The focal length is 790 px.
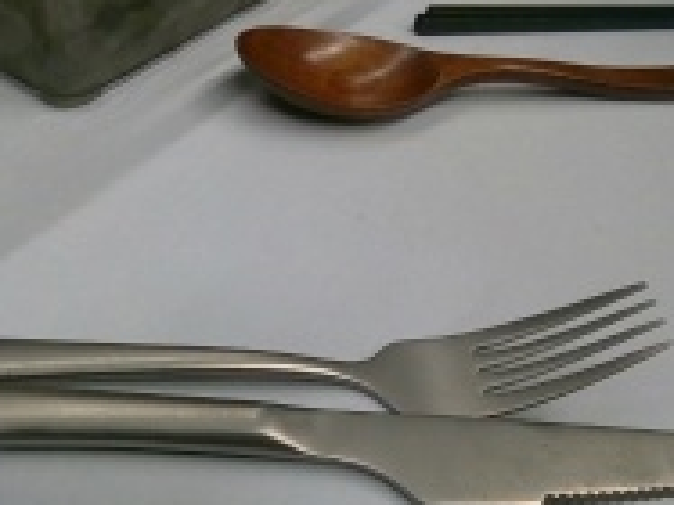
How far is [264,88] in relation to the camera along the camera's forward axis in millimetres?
255

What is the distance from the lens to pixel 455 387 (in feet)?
0.589

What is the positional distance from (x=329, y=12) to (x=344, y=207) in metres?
0.108

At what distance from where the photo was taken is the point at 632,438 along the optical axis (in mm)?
175

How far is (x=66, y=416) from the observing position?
0.505ft

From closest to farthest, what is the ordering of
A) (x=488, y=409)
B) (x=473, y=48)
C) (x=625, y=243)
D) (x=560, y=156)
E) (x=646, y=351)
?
(x=488, y=409), (x=646, y=351), (x=625, y=243), (x=560, y=156), (x=473, y=48)

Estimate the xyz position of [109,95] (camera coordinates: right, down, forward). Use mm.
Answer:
(-70, -48, 240)

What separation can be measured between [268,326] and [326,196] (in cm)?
5.1

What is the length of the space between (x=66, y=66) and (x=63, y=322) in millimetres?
85

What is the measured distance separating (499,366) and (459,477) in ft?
0.114

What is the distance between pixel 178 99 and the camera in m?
0.245

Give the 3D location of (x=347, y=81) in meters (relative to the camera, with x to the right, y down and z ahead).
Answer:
(0.003, -0.052, 0.245)

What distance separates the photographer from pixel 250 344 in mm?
181

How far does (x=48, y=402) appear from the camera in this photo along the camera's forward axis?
15.6 centimetres

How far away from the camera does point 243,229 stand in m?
0.208

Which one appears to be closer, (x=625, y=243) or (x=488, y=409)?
(x=488, y=409)

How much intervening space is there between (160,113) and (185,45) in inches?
1.54

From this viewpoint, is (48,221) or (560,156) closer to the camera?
(48,221)

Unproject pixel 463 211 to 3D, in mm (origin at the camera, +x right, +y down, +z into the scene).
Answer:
(36, -12, 227)

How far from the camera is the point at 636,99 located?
0.283m

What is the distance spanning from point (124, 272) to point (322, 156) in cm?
7.3

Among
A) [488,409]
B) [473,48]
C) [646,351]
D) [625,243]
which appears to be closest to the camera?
[488,409]

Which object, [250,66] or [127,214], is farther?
[250,66]
